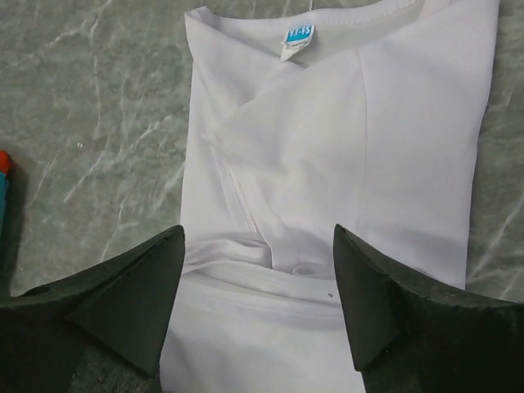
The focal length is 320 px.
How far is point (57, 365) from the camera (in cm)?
6.4
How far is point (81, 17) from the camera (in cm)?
33.4
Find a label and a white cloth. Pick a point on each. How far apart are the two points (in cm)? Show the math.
Label: at (299, 37), depth: about 24.5 cm
White cloth: at (354, 134), depth: about 23.2 cm
Gap in the image plane: about 8.6 cm
Depth gap = 24.5 - 23.2 = 1.3 cm
Total distance = sqrt(gap in the image plane^2 + depth gap^2) = sqrt(8.6^2 + 1.3^2) = 8.7 cm
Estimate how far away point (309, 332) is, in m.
0.25
